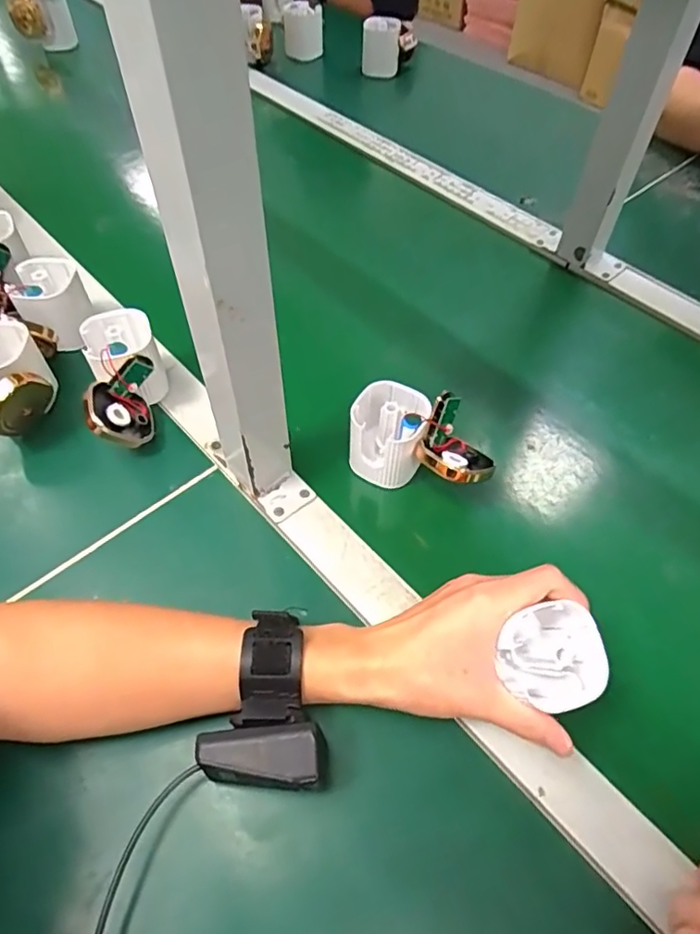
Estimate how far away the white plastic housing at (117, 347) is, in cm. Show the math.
Edges: (117, 308), (149, 405)
Real span ≈ 8.5 cm
Apparent span = √((149 - 117)² + (405 - 308)²) = 102 px
Focal length ≈ 580 px
Distance = focal length × real span / apparent span = 580 × 8.5 / 102 = 48.3 cm
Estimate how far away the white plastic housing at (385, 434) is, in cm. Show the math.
Edges: (390, 380), (390, 489)
Real span ≈ 8.5 cm
Apparent span = 489 - 380 = 109 px
Distance = focal length × real span / apparent span = 580 × 8.5 / 109 = 45.2 cm
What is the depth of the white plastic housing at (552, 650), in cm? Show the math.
Edges: (554, 600), (553, 715)
Real span ≈ 6.4 cm
Apparent span = √((554 - 553)² + (715 - 600)²) = 115 px
Distance = focal length × real span / apparent span = 580 × 6.4 / 115 = 32.3 cm
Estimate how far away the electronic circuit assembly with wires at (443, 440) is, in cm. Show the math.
Edges: (438, 395), (484, 480)
Real span ≈ 7.1 cm
Apparent span = √((484 - 438)² + (480 - 395)²) = 97 px
Distance = focal length × real span / apparent span = 580 × 7.1 / 97 = 42.5 cm
